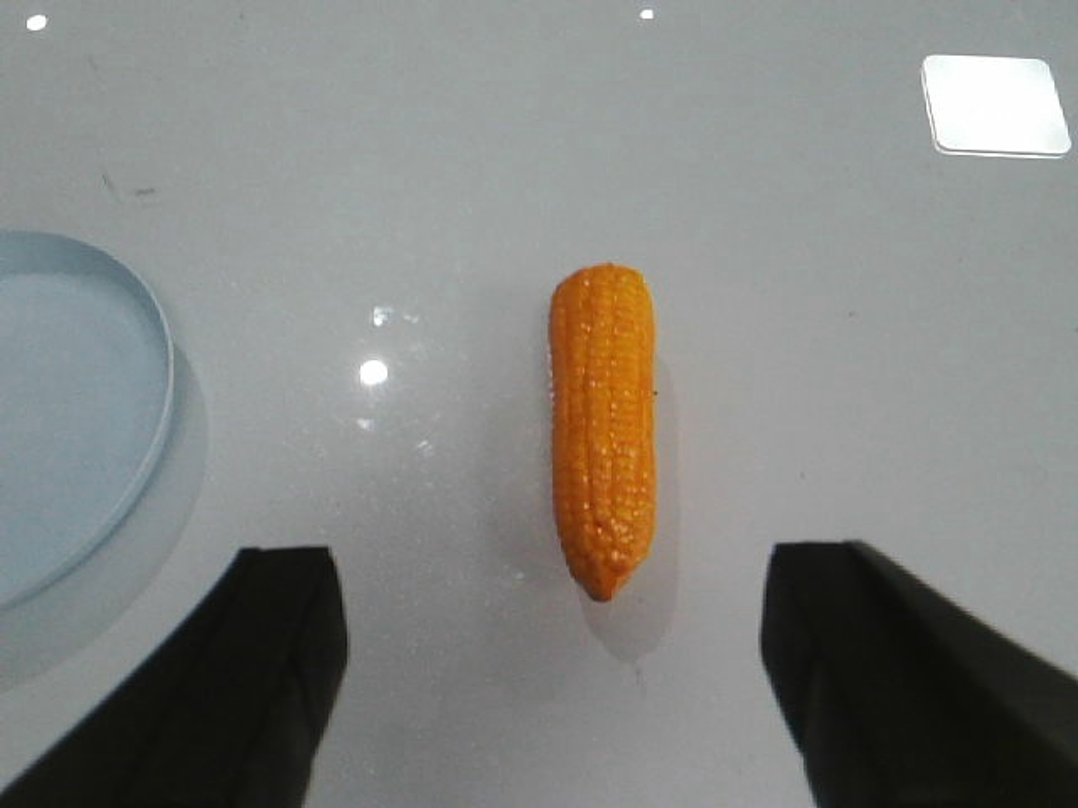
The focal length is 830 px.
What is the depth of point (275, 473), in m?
0.350
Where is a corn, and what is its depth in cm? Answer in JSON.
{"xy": [603, 423], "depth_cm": 31.2}
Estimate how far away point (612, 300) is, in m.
0.334
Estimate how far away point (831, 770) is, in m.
0.087
